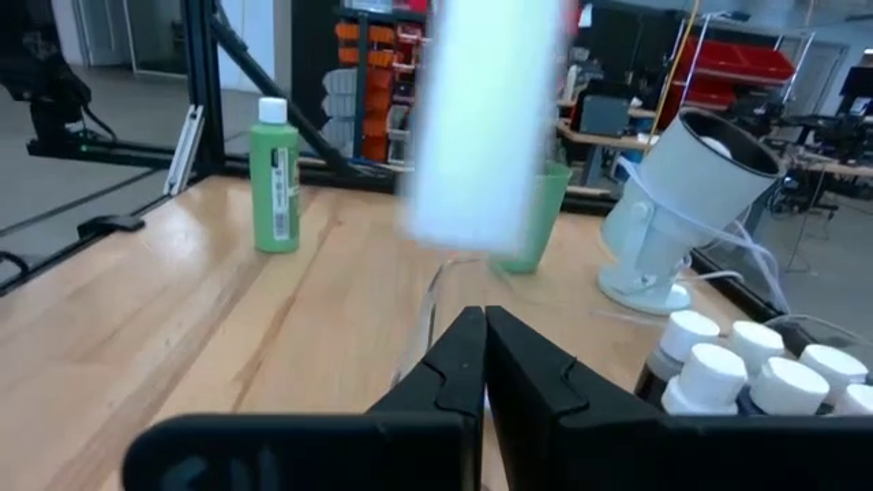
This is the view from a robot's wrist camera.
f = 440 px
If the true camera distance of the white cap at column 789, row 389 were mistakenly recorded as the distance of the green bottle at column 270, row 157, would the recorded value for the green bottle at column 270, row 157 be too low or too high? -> Too low.
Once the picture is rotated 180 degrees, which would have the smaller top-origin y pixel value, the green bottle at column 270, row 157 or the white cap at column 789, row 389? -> The white cap.
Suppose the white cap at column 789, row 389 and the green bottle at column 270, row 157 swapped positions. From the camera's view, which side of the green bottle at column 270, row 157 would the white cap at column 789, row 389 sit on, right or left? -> Left.
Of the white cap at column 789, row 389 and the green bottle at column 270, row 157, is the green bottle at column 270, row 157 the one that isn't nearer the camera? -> Yes.
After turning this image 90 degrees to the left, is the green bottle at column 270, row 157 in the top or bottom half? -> Bottom.
